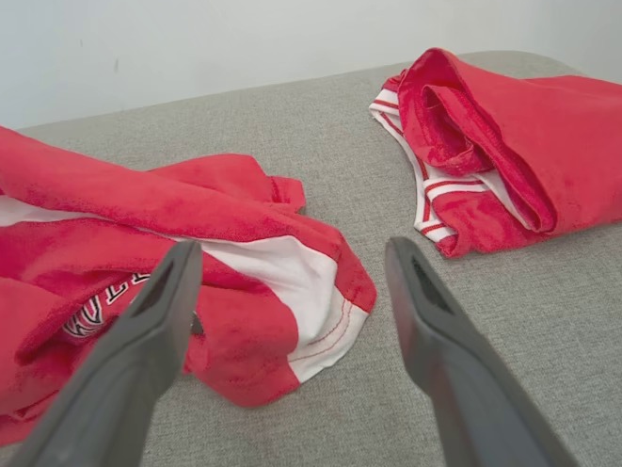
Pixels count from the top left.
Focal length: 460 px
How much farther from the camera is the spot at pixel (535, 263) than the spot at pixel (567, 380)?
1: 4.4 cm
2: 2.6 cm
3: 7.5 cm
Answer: 1
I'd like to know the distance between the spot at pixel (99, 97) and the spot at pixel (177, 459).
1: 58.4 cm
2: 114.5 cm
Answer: 1
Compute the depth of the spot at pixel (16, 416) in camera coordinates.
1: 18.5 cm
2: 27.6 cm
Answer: 1
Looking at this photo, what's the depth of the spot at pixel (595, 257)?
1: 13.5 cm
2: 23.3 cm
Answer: 2
